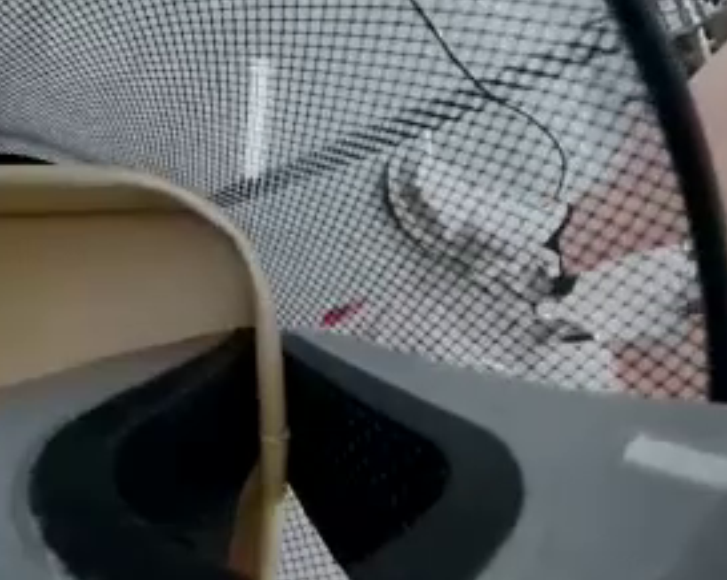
Q: Estimate depth: the surface at (241, 139). Give it in cm. Answer in JSON.
A: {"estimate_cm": 38.5}
Q: How far away from the viewer does the surface at (422, 73) sit in cm? Answer in JSON.
A: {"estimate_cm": 50.6}
Q: Has the surface at (38, 360) got more than 30 centimeters of space between it and the camera? Answer in JSON.
A: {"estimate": false}
Q: For this image, determine the depth of the surface at (150, 328). Give it in cm. Answer in JSON.
A: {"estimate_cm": 12.2}
Q: is the camera less than 6 centimeters away from the surface at (110, 315)
Answer in JSON.
A: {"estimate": false}
Q: I need the depth offset of the surface at (286, 208) relative to the surface at (67, 293), please. Give it in cm. Answer in JSON.
A: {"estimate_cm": 31.8}
Q: Please determine how far apart the surface at (67, 293) and the surface at (241, 139) are. Give it in cm. Answer in JSON.
A: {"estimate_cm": 31.6}
